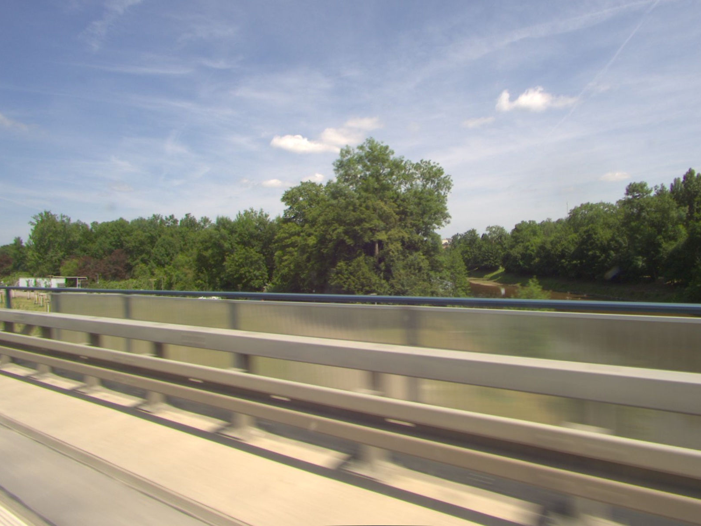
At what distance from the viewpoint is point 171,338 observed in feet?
13.8

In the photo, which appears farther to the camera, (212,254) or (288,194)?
(212,254)

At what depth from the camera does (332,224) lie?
46.9 m

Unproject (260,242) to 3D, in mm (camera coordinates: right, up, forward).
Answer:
(-14953, 3257, 72665)

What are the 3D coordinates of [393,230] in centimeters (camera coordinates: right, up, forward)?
(475, 348, 4749)

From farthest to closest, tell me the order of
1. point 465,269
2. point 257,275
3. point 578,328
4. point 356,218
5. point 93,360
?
point 257,275 → point 465,269 → point 356,218 → point 93,360 → point 578,328

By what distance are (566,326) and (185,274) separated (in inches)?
3359

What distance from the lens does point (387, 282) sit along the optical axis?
1819 inches

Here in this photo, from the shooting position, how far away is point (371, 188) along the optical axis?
4585 centimetres

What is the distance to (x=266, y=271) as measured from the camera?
70427 millimetres

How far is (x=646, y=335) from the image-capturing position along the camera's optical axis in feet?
8.98

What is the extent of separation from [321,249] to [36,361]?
42863mm

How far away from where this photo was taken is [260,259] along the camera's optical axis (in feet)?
231

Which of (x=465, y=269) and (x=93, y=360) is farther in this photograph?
(x=465, y=269)

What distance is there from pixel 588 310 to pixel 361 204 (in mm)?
42831

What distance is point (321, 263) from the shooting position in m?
48.6

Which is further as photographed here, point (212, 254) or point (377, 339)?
point (212, 254)

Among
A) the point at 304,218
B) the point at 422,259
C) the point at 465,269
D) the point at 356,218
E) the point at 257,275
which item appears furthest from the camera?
the point at 257,275

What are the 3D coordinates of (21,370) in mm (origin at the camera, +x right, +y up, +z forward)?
(-4661, -1472, 6390)

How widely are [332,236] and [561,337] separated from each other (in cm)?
4241

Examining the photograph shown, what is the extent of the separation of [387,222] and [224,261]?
140 feet

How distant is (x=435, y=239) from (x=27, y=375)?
155 ft

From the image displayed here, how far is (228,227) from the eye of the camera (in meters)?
74.5
